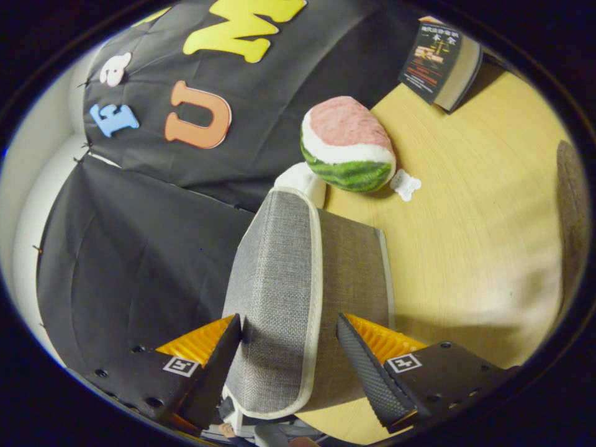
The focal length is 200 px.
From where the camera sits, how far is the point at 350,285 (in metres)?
0.196

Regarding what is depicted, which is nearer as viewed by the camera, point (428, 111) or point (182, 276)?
point (428, 111)

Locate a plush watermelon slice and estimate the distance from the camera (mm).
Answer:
(347, 143), 268 mm

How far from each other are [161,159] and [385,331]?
1115mm

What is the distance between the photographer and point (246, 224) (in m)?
1.010

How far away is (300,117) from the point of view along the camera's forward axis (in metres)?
0.585

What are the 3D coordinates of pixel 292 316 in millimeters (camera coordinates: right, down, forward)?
(-4, 79, 134)

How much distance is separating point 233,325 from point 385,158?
276mm

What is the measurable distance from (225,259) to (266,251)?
833 millimetres

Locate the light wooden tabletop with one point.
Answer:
[474, 236]

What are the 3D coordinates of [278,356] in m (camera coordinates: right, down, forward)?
(-0.013, 0.109, 0.113)

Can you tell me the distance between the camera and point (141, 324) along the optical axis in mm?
603

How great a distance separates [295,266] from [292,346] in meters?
0.074

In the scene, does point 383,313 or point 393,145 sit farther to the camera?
point 393,145

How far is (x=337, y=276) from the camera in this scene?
0.194m

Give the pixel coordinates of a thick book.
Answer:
[440,63]

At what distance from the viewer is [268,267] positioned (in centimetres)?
15.2

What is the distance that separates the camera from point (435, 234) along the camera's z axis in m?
0.209

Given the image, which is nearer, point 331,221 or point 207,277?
point 331,221

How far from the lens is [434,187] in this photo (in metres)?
0.231
